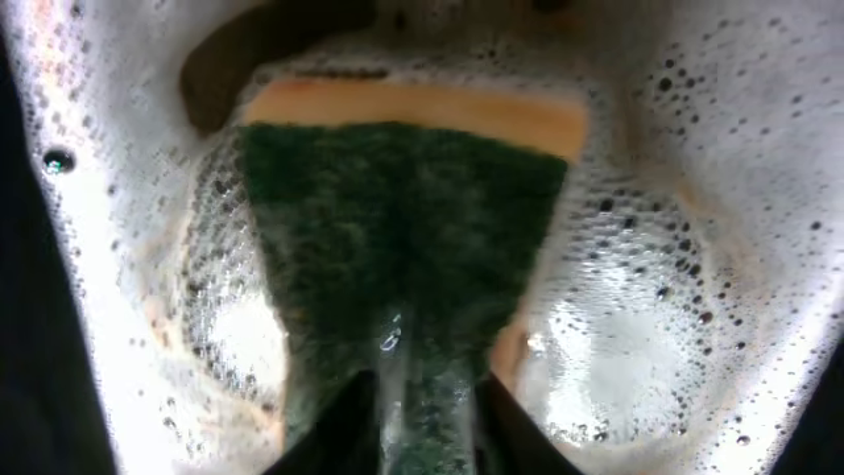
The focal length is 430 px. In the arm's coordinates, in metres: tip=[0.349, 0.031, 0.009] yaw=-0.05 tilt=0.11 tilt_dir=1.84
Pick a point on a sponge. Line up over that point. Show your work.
Sponge: at (405, 176)
Where the gripper would land: (420, 389)
Gap right in the picture ≈ -0.003 m
Gap up in the picture ≈ 0.047 m
Picture right, in the arm's axes = (cos(yaw), sin(yaw)) = (cos(-0.05), sin(-0.05)) = (0.999, -0.050)
Picture up, in the arm's axes = (-sin(yaw), cos(yaw)) = (0.050, 0.999)
Move = gap right × picture right + gap up × picture up = -0.003 × (0.999, -0.050) + 0.047 × (0.050, 0.999) = (-0.001, 0.047) m
Goal = tip + move = (0.349, 0.031) + (-0.001, 0.047) = (0.348, 0.078) m
Length of the move = √((-0.001)² + 0.047²) = 0.047 m
Lined up before the move (within 0.02 m)? 0.047 ≥ 0.02, so no
